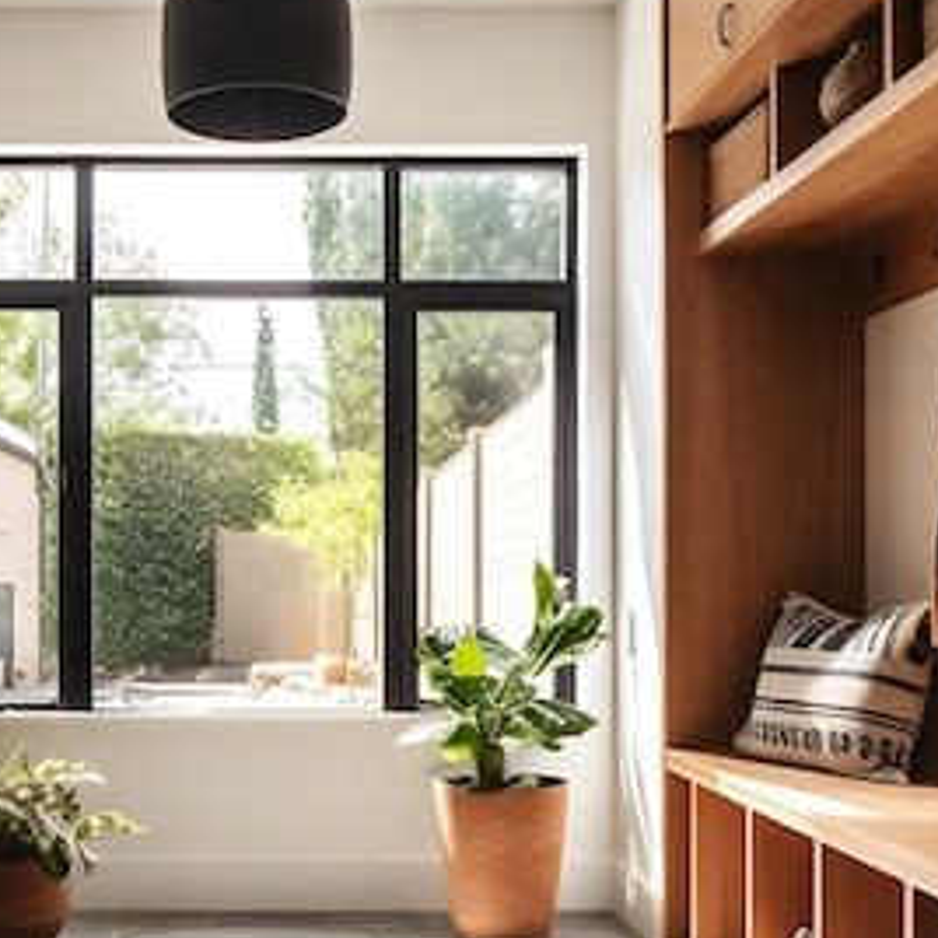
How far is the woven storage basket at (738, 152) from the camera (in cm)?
368.4
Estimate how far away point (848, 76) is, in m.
3.015
